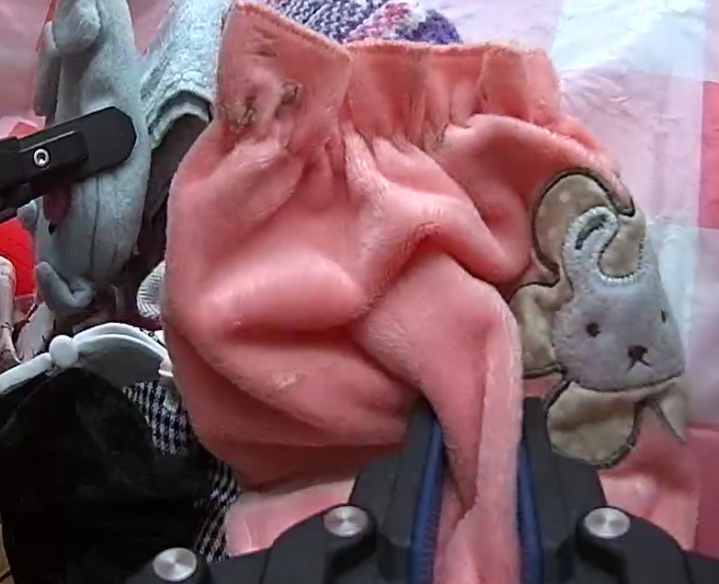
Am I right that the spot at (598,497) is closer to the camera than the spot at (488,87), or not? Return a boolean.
True

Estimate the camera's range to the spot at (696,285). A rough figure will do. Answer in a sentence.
The camera is separated from the spot at (696,285) by 13 cm.

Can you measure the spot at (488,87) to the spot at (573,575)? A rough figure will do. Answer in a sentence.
The spot at (488,87) and the spot at (573,575) are 12 cm apart.

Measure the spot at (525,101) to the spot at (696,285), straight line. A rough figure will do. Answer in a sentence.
The direct distance between the spot at (525,101) and the spot at (696,285) works out to 7 cm.

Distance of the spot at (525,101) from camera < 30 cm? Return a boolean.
True

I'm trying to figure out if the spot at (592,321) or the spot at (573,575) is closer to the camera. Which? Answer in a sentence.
Out of the spot at (592,321) and the spot at (573,575), closest to the camera is the spot at (573,575).

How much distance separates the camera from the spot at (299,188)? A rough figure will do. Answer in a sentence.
The distance between the lens and the spot at (299,188) is 13 cm.

